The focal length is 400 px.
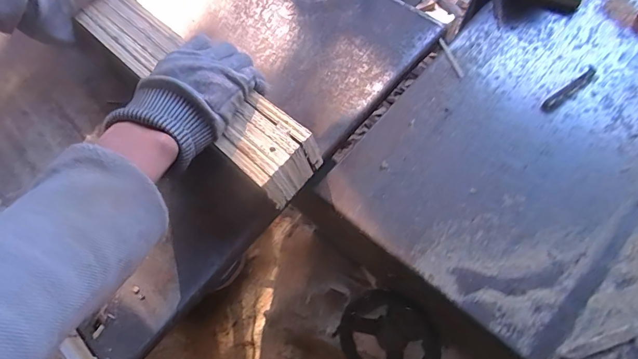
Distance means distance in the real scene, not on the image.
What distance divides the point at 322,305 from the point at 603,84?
659mm

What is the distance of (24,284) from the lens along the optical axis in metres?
0.20

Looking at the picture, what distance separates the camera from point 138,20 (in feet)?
1.52

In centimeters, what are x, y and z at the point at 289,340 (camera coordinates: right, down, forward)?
(-6.7, 36.4, 90.7)

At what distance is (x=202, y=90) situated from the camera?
357 millimetres

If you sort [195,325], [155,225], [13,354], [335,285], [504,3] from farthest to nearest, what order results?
1. [195,325]
2. [335,285]
3. [504,3]
4. [155,225]
5. [13,354]

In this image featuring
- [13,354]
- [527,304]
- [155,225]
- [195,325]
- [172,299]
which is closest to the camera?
[13,354]

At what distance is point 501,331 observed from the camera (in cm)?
33.3

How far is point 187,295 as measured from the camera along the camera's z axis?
15.31 inches

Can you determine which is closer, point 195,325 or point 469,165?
point 469,165

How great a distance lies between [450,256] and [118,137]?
0.992ft

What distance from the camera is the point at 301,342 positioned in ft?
2.92

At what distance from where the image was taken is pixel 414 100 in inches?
17.10

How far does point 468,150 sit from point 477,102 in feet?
0.19

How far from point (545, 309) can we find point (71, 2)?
0.59 metres

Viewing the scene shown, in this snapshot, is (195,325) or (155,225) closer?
(155,225)

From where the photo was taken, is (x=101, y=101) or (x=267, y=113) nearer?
(x=267, y=113)

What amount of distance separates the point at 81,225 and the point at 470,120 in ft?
1.18

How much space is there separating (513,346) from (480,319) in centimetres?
3.0

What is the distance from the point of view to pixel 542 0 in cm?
45.4

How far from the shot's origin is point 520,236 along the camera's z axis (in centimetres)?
36.0

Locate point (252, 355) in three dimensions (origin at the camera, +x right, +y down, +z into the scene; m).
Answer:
(-0.168, 0.447, 1.015)

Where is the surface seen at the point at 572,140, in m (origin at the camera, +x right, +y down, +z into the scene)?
(0.248, -0.038, 0.391)
